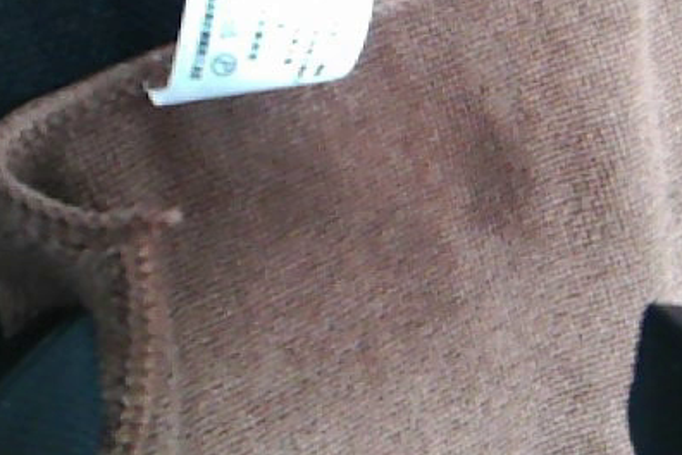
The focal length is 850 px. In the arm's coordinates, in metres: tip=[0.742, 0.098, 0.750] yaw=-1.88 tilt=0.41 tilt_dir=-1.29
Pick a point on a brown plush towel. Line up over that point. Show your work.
Brown plush towel: at (365, 290)
Spot straight below the gripper: (323, 324)
Gap right in the image ≈ 0.008 m
Gap up in the image ≈ 0.005 m
Image right, in the arm's axes = (cos(yaw), sin(yaw)) = (cos(-1.88), sin(-1.88)) = (-0.304, -0.953)
Image up, in the arm's axes = (-sin(yaw), cos(yaw)) = (0.953, -0.304)
Move = gap right × image right + gap up × image up = 0.008 × (-0.304, -0.953) + 0.005 × (0.953, -0.304) = (0.002, -0.009) m
New position = tip + move = (0.742, 0.098) + (0.002, -0.009) = (0.744, 0.089) m
Length of the move = √(0.002² + (-0.009)²) = 0.009 m
Lined up to begin with (within 0.02 m)? 0.009 < 0.02, so yes
